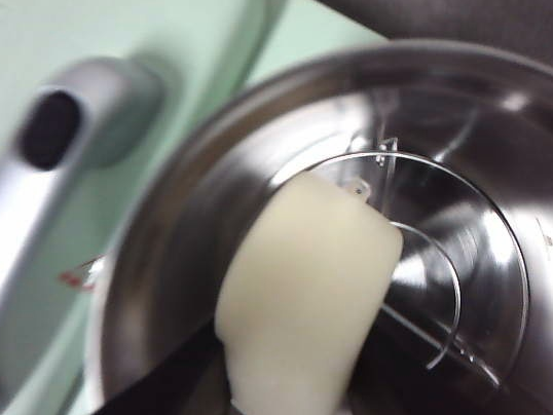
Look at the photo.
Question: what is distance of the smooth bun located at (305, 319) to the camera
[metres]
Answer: about 0.09 m

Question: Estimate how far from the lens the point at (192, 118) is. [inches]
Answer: about 7 in

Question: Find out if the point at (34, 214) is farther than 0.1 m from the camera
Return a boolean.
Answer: true

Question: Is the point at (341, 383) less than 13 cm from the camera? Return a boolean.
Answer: true

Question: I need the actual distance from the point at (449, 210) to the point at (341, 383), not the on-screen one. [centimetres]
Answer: about 12 cm

